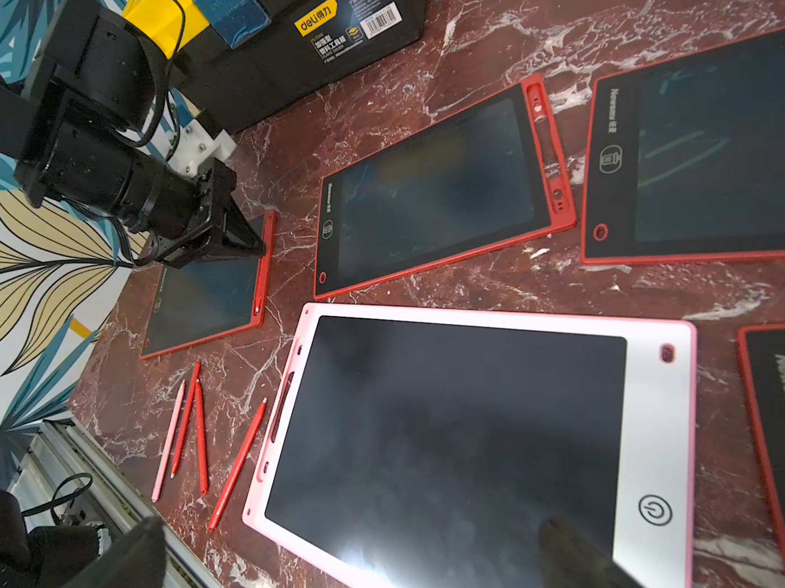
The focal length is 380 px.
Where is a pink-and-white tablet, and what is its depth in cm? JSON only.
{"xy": [657, 431], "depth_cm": 19.4}
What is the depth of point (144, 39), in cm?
27.4
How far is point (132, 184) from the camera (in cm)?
29.8
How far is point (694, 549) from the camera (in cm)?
17.6
